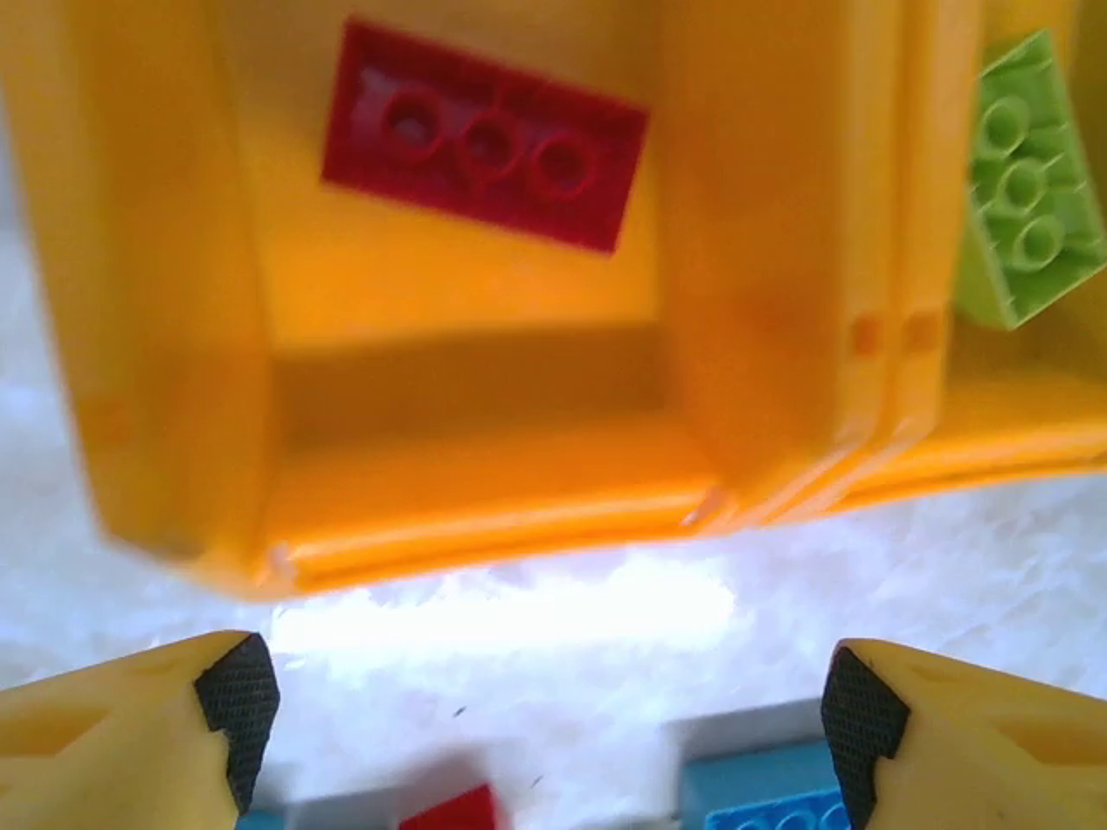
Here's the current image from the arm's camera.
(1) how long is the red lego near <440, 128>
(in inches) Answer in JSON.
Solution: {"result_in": 2.5}
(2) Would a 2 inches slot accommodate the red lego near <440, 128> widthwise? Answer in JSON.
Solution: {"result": true}
